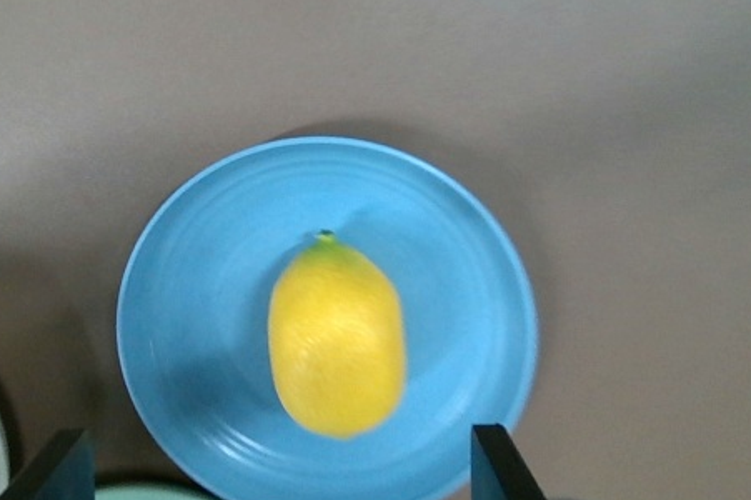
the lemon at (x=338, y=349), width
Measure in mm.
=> 58 mm
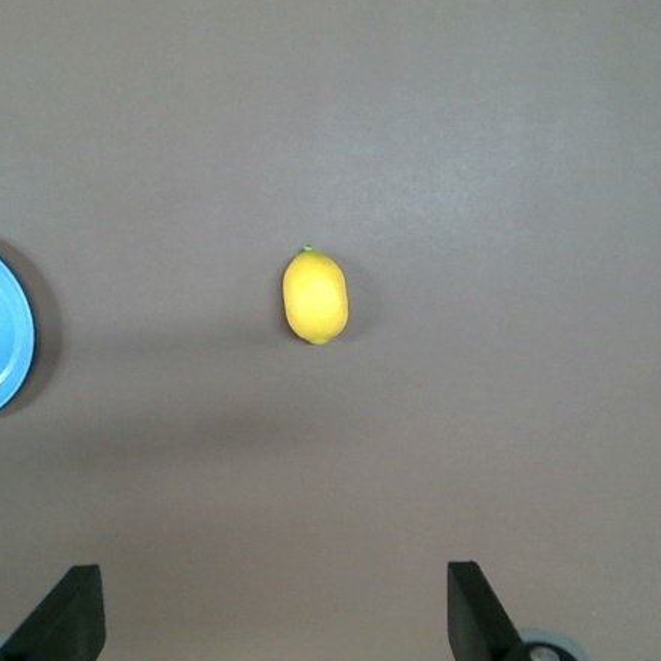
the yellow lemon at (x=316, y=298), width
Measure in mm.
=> 59 mm
